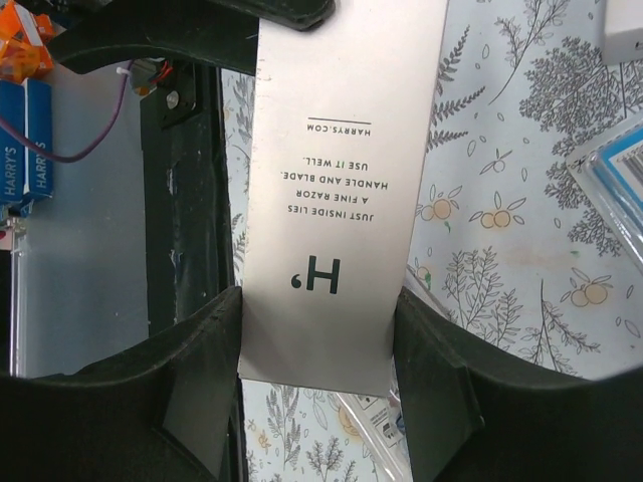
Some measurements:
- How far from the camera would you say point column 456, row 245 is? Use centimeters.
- 24 cm
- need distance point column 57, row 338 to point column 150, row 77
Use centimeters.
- 40 cm
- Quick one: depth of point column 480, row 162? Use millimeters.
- 239 mm
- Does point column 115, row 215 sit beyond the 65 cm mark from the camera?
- no
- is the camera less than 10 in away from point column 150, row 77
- no
